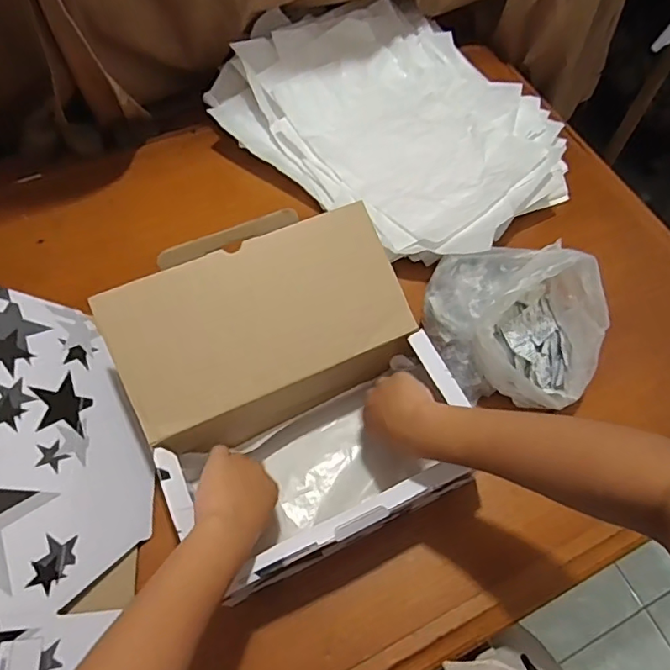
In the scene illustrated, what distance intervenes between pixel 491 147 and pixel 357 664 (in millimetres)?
644

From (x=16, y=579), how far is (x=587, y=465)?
17.83 inches

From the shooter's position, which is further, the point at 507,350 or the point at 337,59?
the point at 337,59

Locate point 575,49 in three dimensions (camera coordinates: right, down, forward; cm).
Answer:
(36.9, -43.7, 81.1)

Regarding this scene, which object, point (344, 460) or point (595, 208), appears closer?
point (344, 460)

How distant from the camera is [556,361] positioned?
0.574m

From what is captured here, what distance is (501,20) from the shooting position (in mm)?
846

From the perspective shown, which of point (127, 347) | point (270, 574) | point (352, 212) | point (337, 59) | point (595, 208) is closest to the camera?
point (270, 574)

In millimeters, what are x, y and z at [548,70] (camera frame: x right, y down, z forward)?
(342, -423, 847)

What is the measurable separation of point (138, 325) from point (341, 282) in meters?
0.195

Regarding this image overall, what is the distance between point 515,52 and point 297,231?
593 millimetres

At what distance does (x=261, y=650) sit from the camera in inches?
19.11

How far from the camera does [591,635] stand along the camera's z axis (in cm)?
108.5

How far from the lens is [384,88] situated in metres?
0.799

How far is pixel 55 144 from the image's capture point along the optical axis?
84.4 centimetres

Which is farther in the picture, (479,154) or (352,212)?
(479,154)

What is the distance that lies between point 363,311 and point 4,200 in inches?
21.97

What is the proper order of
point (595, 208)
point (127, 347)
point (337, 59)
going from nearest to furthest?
point (127, 347) → point (595, 208) → point (337, 59)

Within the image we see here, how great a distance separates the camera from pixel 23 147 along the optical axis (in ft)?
2.813

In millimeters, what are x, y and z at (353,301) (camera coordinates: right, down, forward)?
(19, -33, 531)

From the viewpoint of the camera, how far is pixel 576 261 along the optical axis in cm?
52.9

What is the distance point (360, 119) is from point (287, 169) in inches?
5.42

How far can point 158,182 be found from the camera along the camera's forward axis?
761 mm
